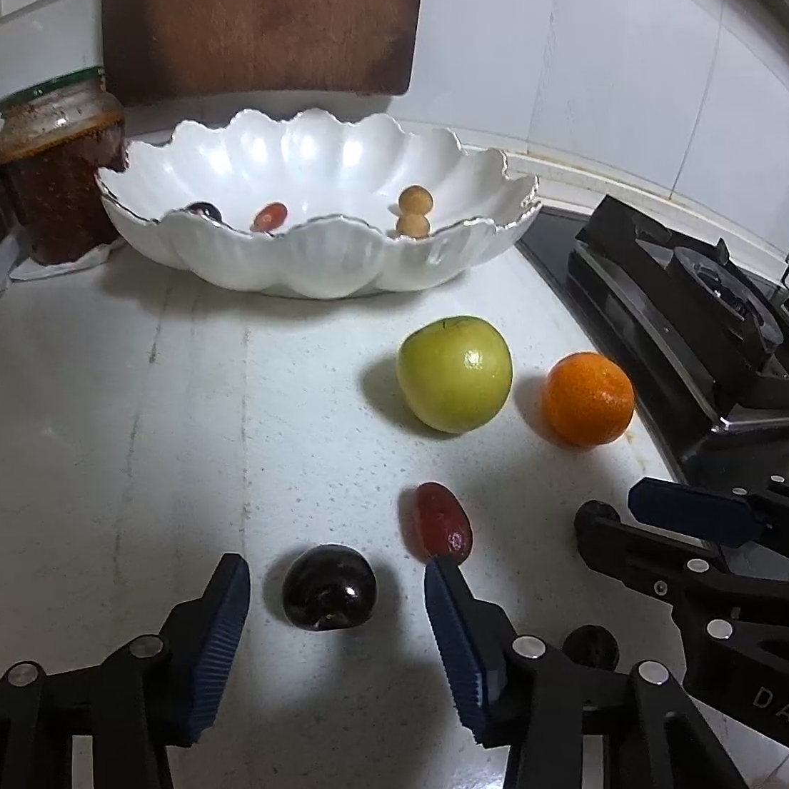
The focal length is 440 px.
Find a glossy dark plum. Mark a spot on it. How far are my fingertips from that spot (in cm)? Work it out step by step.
Where the fingertips would meet: pixel (335, 565), depth ≈ 13.1 cm
Glossy dark plum: pixel (329, 597), depth ≈ 12.1 cm
Ahead = object depth - fingertip depth = 12.1 - 13.1 = -1.0 cm
Right of the fingertips ≈ -0.2 cm
Down from the fingertips ≈ 0.7 cm
Total distance = √(ahead² + right² + down²) = √((-1.0)² + (-0.2)² + 0.7²) = 1.2 cm
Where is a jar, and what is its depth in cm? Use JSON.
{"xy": [58, 174], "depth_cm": 20.3}
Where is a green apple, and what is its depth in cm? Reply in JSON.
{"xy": [453, 373], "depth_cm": 15.4}
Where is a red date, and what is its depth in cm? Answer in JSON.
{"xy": [440, 522], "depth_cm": 14.4}
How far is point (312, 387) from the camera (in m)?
0.196
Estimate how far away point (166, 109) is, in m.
0.294
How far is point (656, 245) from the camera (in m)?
0.261
